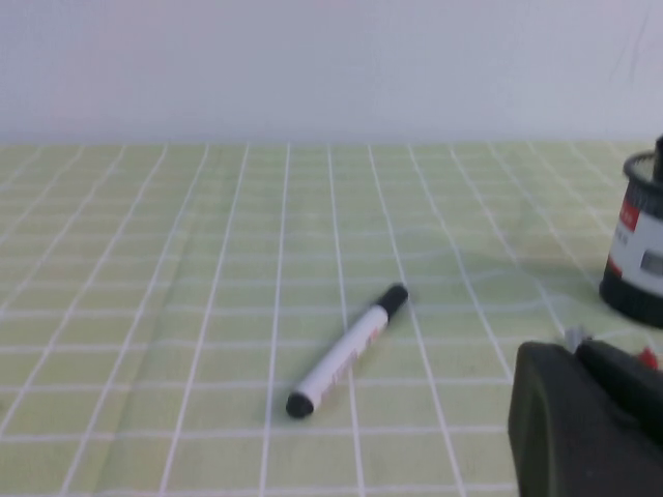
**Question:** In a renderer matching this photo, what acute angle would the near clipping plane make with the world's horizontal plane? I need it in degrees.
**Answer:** 62

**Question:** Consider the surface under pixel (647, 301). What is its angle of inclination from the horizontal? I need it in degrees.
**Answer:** 87

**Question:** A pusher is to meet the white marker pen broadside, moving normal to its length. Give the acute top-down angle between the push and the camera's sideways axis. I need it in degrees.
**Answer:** 29

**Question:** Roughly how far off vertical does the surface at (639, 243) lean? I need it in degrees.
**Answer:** 0

